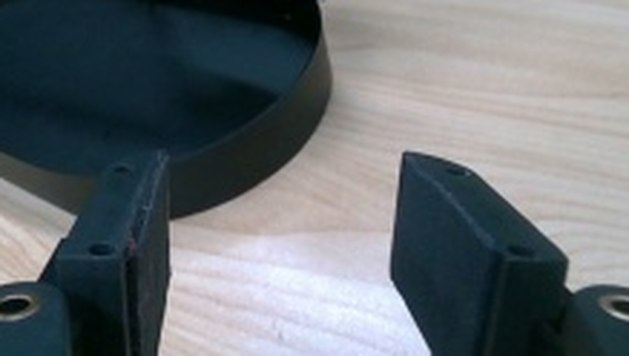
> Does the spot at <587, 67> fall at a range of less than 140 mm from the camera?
no
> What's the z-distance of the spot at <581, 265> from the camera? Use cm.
20.4 cm, roughly.
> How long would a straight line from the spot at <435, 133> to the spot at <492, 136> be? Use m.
About 0.021 m, straight-line.
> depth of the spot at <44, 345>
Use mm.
Close to 60 mm.
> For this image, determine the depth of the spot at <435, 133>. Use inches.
It's roughly 10.0 in from the lens.
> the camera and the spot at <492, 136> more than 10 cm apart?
yes
